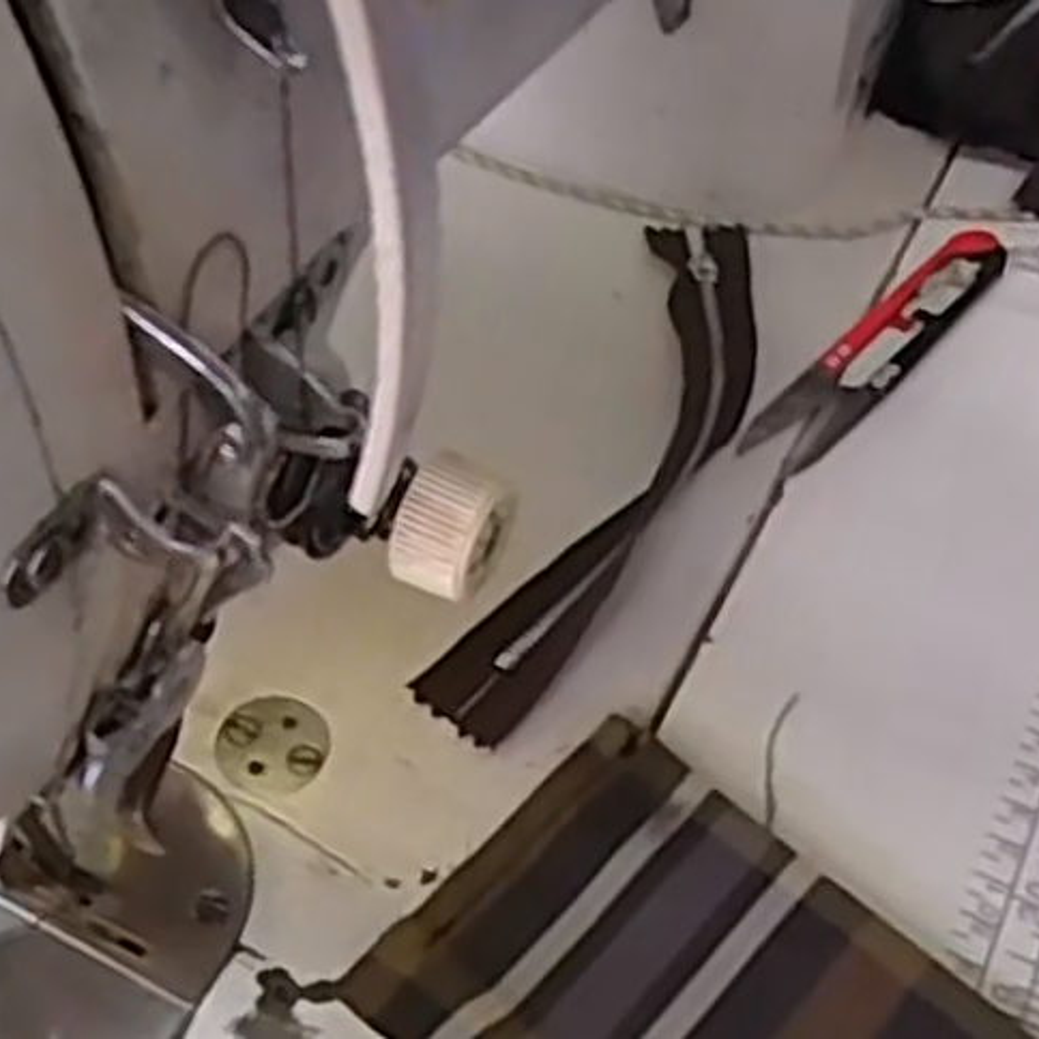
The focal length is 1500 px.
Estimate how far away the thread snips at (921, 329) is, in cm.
41.0
